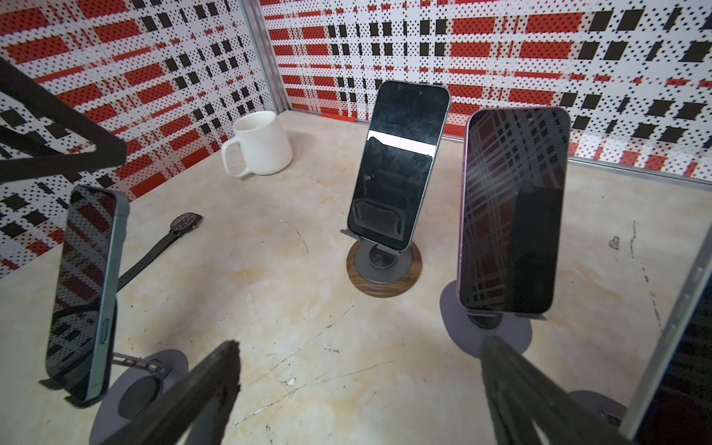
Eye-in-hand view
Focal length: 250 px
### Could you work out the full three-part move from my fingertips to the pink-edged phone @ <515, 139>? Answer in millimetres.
right: 114, up: 54, forward: 127

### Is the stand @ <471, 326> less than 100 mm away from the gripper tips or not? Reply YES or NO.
NO

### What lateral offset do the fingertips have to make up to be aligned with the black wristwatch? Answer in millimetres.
left: 288

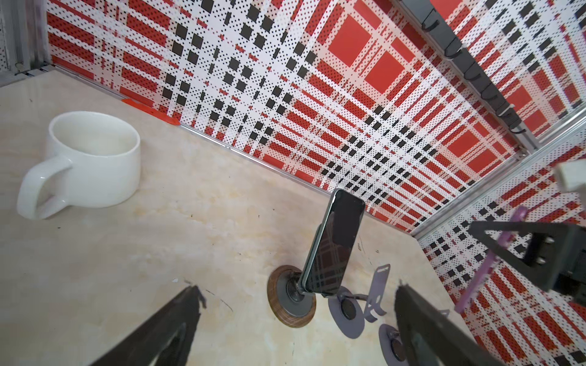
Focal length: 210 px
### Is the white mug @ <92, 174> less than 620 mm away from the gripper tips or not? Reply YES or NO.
YES

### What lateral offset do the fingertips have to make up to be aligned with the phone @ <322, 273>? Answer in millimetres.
right: 39

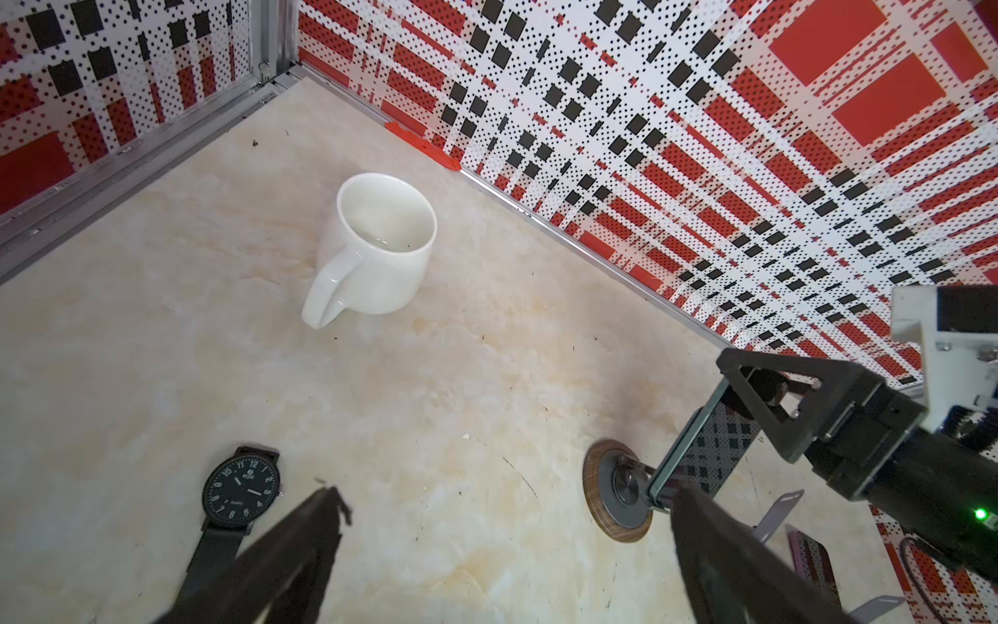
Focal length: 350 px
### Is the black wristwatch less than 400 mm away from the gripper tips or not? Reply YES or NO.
YES

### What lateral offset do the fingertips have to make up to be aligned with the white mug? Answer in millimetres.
left: 111

